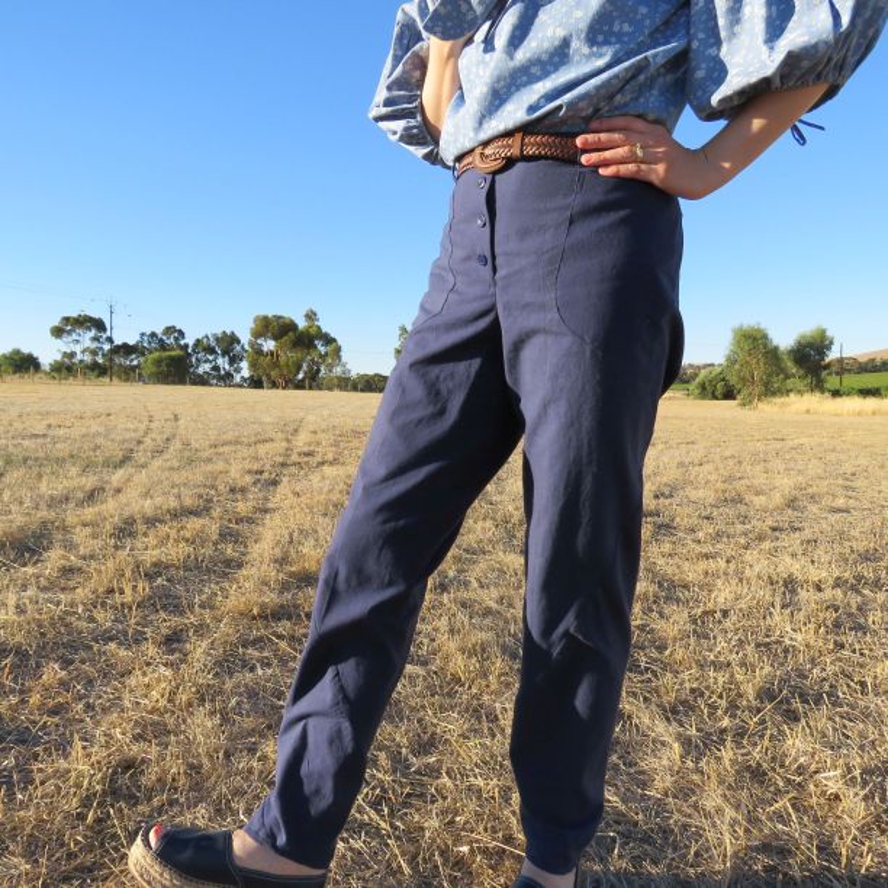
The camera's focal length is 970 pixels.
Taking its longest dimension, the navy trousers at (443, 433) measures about 0.98 meters.
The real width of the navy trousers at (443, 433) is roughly 0.38 meters.
